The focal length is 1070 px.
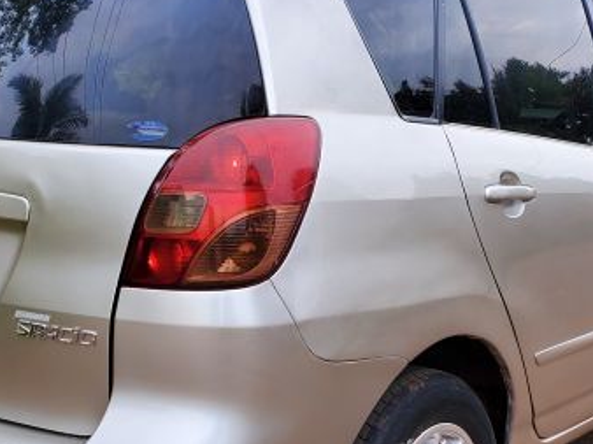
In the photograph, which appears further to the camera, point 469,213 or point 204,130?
point 469,213

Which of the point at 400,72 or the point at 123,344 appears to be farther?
the point at 400,72

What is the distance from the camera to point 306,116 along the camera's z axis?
2.20 meters

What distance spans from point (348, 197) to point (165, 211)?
39cm

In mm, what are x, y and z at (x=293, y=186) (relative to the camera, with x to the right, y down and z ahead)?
(-6, -69, 2126)

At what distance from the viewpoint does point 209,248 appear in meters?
2.06

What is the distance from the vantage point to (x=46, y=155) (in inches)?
85.7

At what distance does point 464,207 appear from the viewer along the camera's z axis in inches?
99.4

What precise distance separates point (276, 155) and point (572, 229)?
114 cm

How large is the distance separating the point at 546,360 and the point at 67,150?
1.44 meters

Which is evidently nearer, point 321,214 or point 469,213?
point 321,214

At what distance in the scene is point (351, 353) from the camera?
220 cm

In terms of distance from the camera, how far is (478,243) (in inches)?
101

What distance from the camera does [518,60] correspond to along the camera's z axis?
2.97m

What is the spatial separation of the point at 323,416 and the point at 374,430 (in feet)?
0.63

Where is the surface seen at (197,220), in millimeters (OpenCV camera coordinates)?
(-192, -3, 2060)

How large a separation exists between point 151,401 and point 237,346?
202 mm

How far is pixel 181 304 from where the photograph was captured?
6.67ft

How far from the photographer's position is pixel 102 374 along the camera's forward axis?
6.83 feet

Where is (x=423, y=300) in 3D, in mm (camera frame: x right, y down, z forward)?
(281, 175, 2372)

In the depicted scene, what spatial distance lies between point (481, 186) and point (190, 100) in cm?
80
